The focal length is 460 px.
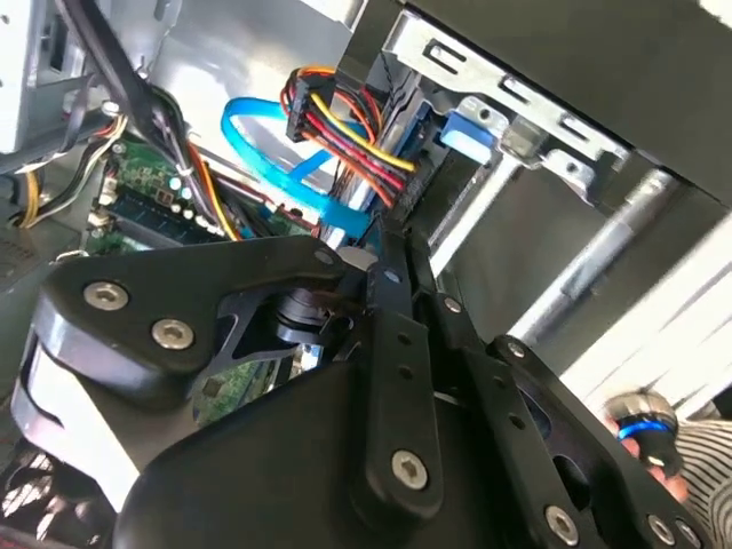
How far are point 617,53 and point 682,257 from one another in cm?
7.2

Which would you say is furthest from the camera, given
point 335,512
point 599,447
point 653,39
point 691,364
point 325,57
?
point 691,364

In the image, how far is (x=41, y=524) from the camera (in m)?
0.298

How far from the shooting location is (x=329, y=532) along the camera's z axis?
6.0 cm

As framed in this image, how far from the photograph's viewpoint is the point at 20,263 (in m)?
0.298

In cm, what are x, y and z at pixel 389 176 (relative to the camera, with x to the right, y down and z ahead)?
(0.9, -3.3, 16.0)

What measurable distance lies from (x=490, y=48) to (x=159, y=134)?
0.182m

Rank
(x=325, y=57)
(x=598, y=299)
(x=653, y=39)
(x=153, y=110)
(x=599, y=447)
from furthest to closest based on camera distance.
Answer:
1. (x=325, y=57)
2. (x=153, y=110)
3. (x=598, y=299)
4. (x=653, y=39)
5. (x=599, y=447)

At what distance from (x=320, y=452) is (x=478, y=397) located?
0.036 meters

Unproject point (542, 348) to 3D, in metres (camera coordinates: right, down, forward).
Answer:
(0.068, 0.029, 0.172)

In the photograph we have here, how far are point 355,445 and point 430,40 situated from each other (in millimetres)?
109

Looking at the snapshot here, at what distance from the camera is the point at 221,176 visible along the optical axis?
27.0 cm

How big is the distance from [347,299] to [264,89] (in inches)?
8.99

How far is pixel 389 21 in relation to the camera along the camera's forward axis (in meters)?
0.124

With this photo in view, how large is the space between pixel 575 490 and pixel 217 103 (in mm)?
297

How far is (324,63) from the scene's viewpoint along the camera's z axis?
286mm

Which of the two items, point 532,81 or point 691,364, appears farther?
point 691,364

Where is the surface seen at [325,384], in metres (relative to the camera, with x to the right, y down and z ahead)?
(-0.007, 0.021, 0.083)

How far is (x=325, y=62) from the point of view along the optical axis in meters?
0.286

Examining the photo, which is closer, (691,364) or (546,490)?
(546,490)

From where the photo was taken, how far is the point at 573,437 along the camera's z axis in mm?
102

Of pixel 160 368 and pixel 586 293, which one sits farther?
pixel 586 293

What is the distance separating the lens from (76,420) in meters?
0.071
